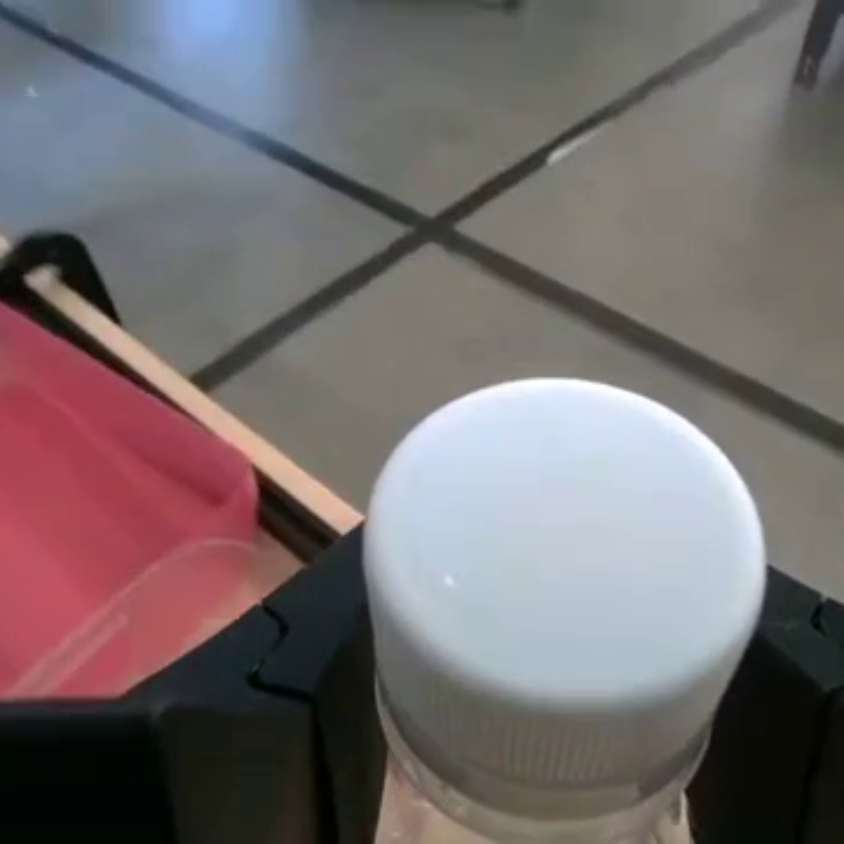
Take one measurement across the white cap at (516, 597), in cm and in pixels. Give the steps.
True size ≈ 2.8 cm
Opposite edges: (369, 597), (760, 597)
Size in pixels = 760 - 369 = 391 px
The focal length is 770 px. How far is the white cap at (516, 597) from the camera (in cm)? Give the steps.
Depth = focal length × true size / size in pixels = 770 × 2.8 / 391 = 5.5 cm
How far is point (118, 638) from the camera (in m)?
0.299
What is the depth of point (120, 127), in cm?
254.6
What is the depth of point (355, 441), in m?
1.598
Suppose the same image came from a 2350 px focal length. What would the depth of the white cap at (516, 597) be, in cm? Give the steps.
Depth = focal length × true size / size in pixels = 2350 × 2.8 / 391 = 16.8 cm
